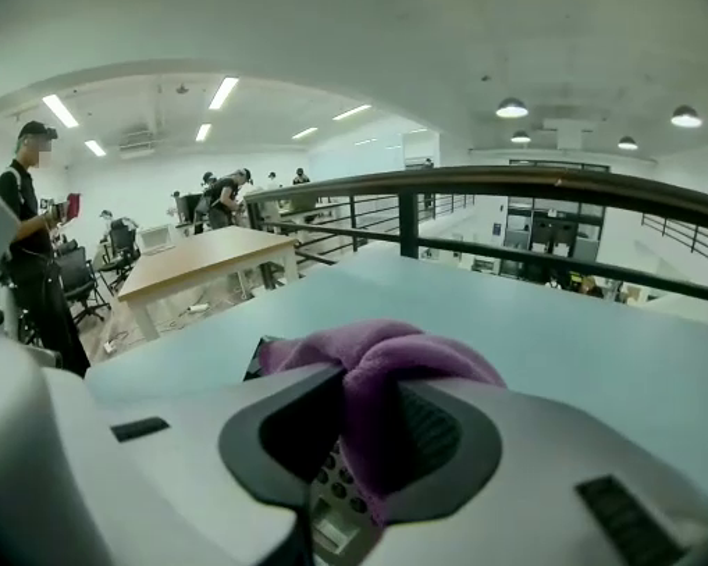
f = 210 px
Is the bunched purple cloth at <383, 367> further back in the scene than the spot at pixel <269, 267>? Yes or no?
no
Tell me how much more distant the spot at pixel <543, 213> is than the spot at pixel <189, 270>.
4.21 metres
Tell me if the spot at pixel <406, 89> is beyond 6 metres from the camera. Yes or no?
no
